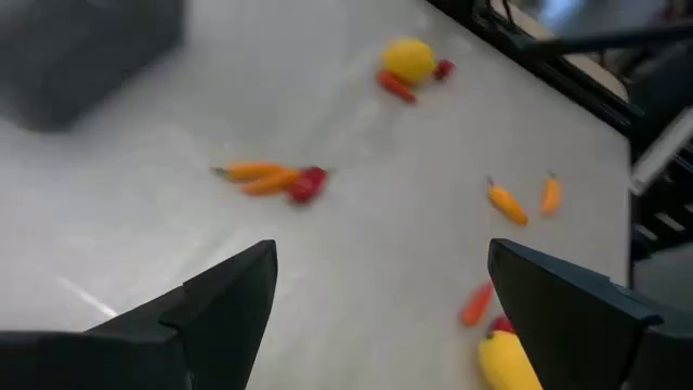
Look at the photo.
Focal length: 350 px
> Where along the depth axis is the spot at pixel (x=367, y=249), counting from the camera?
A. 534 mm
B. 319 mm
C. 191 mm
B.
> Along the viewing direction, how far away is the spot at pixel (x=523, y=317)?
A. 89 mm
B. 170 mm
A.
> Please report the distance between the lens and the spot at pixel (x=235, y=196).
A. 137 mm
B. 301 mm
B.
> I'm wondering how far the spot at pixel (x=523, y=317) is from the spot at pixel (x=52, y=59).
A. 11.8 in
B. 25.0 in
A.
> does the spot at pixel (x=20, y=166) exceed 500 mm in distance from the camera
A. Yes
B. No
B.
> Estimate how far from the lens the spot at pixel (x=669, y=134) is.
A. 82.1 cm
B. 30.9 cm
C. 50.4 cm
C.
